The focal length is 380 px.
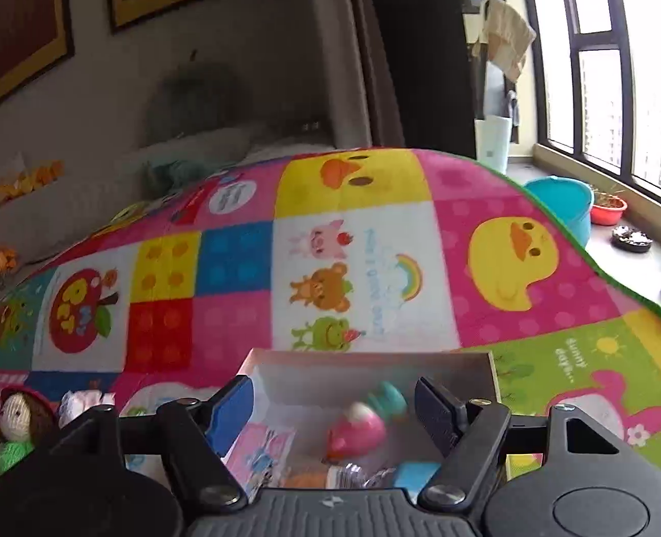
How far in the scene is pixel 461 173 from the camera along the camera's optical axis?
19.24 inches

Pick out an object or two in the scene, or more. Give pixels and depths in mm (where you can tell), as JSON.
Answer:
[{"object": "patchwork mat", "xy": [367, 264], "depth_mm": 435}, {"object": "pink box", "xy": [491, 371], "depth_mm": 249}, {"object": "toys", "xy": [357, 424]}]

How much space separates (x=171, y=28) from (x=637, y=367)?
5.102 ft

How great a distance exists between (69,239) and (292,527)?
5.033 feet

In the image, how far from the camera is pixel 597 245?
5.404 ft

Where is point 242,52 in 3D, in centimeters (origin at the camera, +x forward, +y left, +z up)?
(114.6, 30.0, 74.8)

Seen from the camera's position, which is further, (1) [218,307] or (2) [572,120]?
(2) [572,120]

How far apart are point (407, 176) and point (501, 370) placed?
281 millimetres

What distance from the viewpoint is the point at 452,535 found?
1.73 inches

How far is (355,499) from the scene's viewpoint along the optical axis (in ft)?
0.173

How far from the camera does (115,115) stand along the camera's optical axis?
1239 mm

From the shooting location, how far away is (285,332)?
41.8 centimetres

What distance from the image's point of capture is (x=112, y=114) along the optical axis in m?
1.237

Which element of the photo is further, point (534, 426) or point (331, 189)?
point (331, 189)

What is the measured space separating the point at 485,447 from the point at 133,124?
5.019ft

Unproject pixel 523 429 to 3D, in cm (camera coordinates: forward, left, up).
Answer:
(7.8, -4.7, -3.8)

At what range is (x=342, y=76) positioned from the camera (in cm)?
73.7

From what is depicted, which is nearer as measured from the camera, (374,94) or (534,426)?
(534,426)
